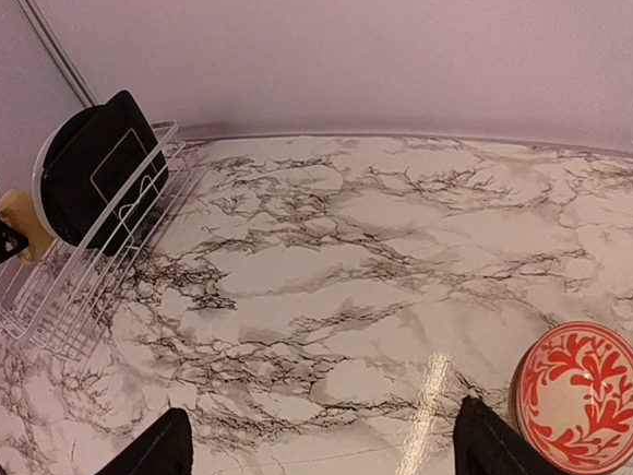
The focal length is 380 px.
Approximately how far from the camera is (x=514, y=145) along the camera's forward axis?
0.467m

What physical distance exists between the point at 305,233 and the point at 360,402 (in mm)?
227

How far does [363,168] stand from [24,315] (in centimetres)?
67.0

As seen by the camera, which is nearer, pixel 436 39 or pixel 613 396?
pixel 613 396

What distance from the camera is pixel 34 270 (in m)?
0.639

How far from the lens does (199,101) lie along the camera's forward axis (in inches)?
26.46

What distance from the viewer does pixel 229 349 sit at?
397 mm

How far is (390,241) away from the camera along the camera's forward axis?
427mm

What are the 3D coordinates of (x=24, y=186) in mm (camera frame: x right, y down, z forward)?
(-659, -116, 668)

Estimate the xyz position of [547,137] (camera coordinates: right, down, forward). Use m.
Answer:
(0.330, -0.144, 0.456)

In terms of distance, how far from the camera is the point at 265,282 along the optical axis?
44.3 cm

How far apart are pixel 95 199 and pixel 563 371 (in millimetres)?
560

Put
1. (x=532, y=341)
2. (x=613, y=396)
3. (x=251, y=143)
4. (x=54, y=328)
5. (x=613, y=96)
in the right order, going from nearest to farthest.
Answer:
(x=613, y=396)
(x=532, y=341)
(x=613, y=96)
(x=54, y=328)
(x=251, y=143)

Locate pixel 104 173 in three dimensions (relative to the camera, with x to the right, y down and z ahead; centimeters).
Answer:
(-28.8, -8.8, 45.1)

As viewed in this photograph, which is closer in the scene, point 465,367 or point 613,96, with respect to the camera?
point 465,367

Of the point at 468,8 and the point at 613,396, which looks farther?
the point at 468,8

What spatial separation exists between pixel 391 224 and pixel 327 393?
0.211 m

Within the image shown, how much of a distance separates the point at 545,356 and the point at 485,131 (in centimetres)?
36.2

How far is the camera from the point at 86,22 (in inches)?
22.99

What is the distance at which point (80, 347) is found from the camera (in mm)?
462

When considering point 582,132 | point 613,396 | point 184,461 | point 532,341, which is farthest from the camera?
point 582,132

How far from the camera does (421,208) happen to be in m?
0.446

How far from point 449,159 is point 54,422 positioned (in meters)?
0.659
